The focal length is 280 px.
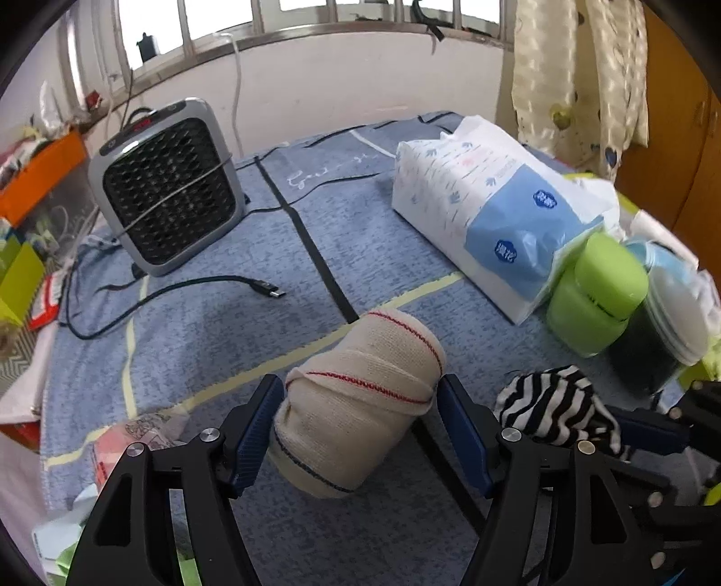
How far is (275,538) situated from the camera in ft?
0.29

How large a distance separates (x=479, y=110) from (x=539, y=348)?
0.66 meters

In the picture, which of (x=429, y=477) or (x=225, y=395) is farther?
(x=225, y=395)

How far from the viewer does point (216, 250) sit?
8.03 inches

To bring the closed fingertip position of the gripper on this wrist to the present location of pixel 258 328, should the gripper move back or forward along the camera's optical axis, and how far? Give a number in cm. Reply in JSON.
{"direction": "forward", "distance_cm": 2.6}

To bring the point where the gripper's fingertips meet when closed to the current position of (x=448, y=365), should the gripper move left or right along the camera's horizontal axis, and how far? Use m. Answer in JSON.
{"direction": "right", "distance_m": 0.046}

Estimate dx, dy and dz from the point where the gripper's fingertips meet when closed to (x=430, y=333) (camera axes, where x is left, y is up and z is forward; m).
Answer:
(-0.028, 0.024, -0.025)

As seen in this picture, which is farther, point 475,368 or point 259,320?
point 259,320

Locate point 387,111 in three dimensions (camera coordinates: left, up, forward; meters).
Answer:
(-0.059, 0.414, 0.480)

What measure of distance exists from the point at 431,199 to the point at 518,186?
0.194 feet

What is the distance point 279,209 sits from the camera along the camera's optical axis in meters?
0.24

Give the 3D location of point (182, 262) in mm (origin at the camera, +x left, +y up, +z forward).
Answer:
(150, 38, 199)

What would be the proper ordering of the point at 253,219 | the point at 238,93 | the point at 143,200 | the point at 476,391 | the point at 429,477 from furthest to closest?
the point at 238,93
the point at 253,219
the point at 143,200
the point at 476,391
the point at 429,477

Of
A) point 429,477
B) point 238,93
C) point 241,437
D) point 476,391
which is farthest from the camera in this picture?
point 238,93

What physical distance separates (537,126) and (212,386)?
0.79m

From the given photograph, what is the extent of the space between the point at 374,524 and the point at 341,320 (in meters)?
0.11

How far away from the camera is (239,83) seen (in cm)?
35.4

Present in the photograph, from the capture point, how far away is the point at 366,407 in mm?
89

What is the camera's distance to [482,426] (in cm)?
7.8

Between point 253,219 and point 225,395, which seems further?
point 253,219

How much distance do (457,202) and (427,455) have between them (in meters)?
0.14

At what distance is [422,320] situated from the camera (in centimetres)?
15.2

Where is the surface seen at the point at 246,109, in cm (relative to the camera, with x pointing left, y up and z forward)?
(21.5, 37.6, 39.9)

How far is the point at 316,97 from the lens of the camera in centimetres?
42.3

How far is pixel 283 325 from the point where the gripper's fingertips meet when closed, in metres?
0.06

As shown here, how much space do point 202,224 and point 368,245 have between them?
0.14 m

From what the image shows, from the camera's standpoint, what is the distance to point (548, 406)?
0.09 m
